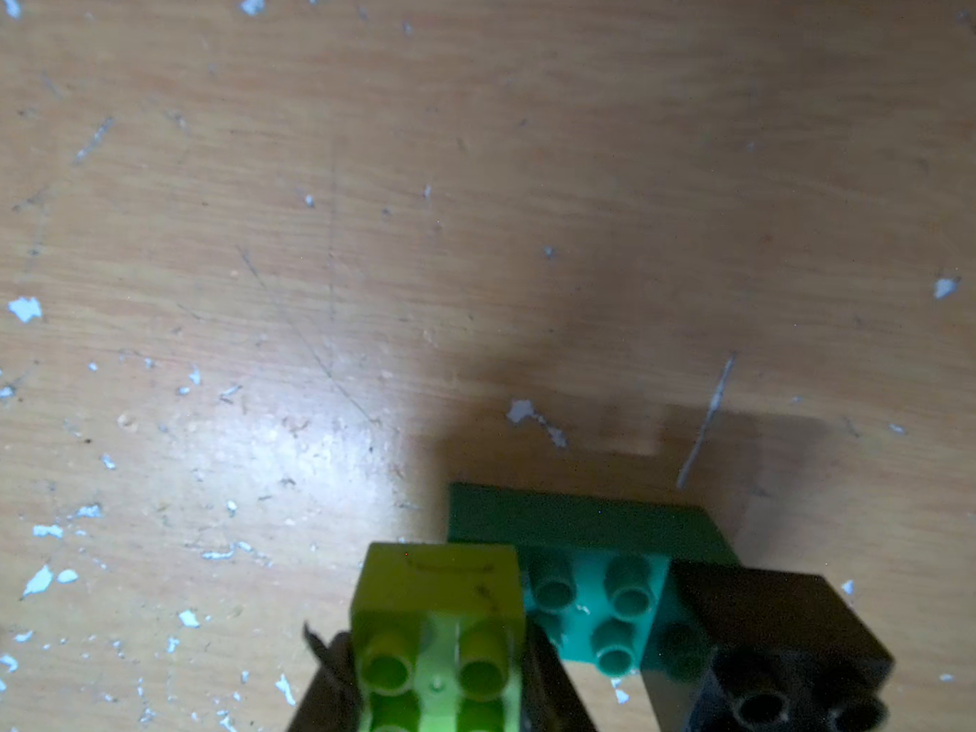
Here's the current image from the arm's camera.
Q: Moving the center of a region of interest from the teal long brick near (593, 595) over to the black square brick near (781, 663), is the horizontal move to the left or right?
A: Right.
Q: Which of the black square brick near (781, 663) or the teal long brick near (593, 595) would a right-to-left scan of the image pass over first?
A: The black square brick.
